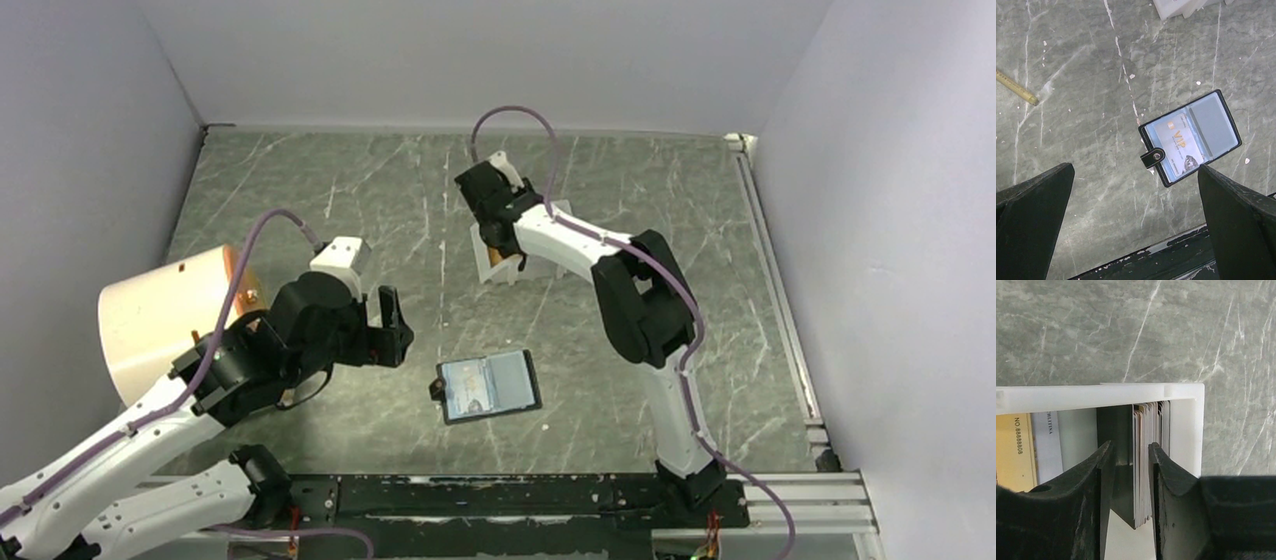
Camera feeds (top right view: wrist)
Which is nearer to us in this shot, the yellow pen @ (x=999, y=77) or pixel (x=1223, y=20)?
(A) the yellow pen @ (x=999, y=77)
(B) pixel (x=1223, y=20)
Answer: (A)
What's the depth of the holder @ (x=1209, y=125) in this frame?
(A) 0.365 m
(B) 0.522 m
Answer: (A)
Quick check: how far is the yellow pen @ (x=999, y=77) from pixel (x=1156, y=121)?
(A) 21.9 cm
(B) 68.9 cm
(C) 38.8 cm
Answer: (A)
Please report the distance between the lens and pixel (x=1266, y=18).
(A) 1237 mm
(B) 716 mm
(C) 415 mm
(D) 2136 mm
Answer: (C)
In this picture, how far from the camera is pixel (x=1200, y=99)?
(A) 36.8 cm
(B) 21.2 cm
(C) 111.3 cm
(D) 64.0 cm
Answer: (A)
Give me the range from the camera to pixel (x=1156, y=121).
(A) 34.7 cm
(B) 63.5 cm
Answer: (A)
